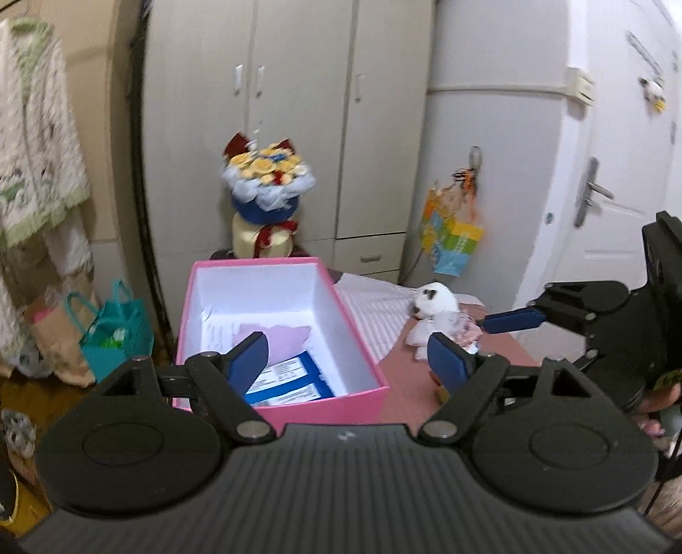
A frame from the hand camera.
Question: Depth reading at the spot at pixel (318, 265)?
Answer: Maybe 504 millimetres.

Question: From the viewpoint of this shot, is the spot at pixel (267, 315) under 700 millimetres away? Yes or no?
Answer: Yes

Question: What distance separates the spot at pixel (333, 107) from the camera?
Answer: Roughly 1009 millimetres.

Question: Please report the distance between the lens and the spot at pixel (108, 408).
Answer: About 57 millimetres.

Question: please estimate depth for the spot at pixel (202, 253)
Answer: Its depth is about 1052 millimetres.

Question: Tell me how far into the scene the spot at pixel (426, 114) sits, measured from the camera.
Answer: Roughly 1208 millimetres from the viewpoint.

